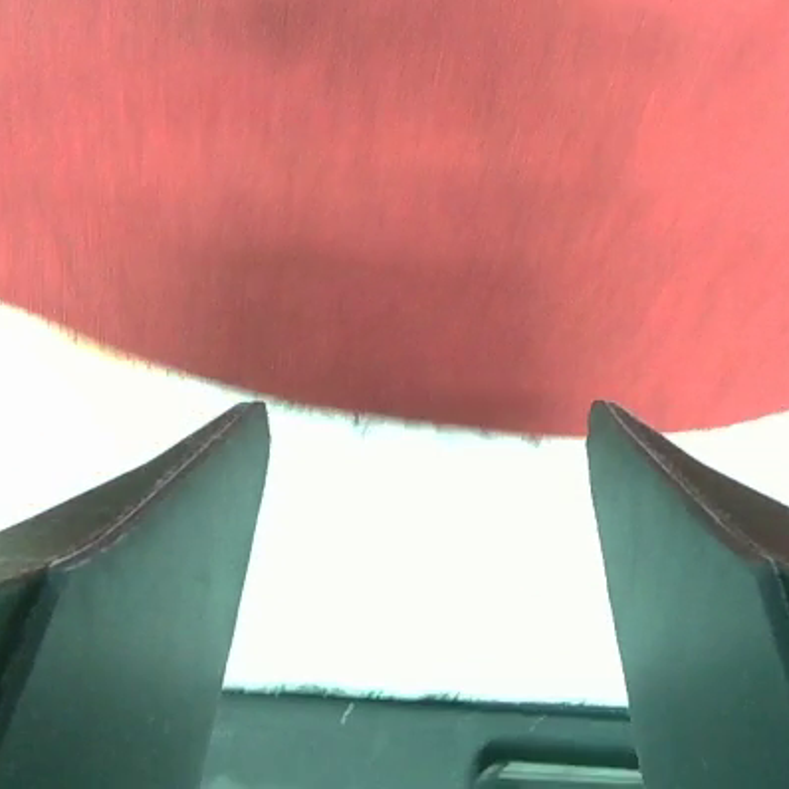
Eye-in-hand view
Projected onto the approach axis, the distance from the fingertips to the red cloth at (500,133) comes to 5.8 cm.
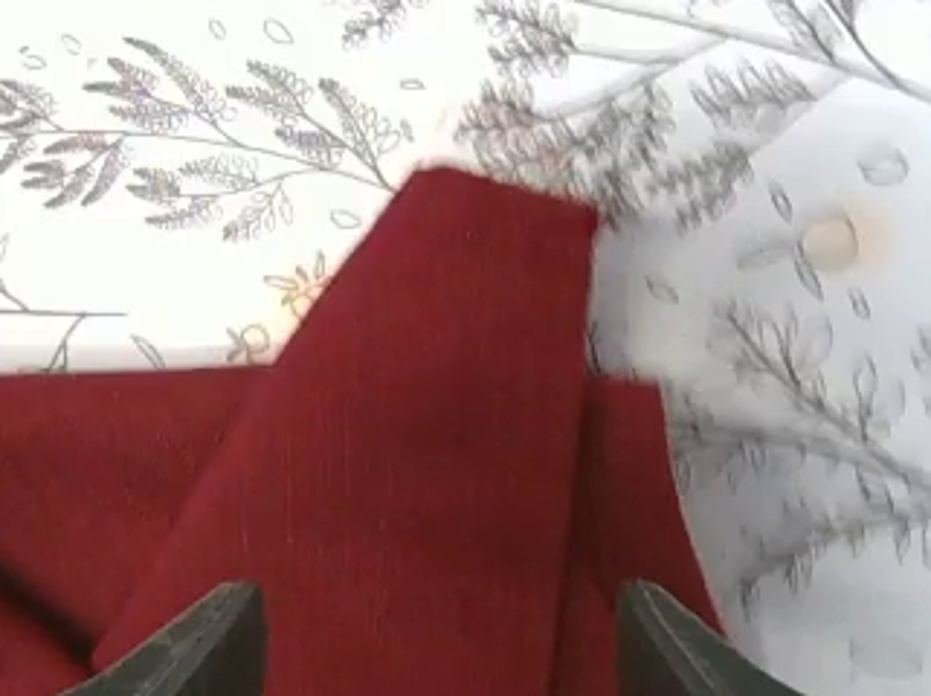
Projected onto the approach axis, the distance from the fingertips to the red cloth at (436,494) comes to 4.7 cm.
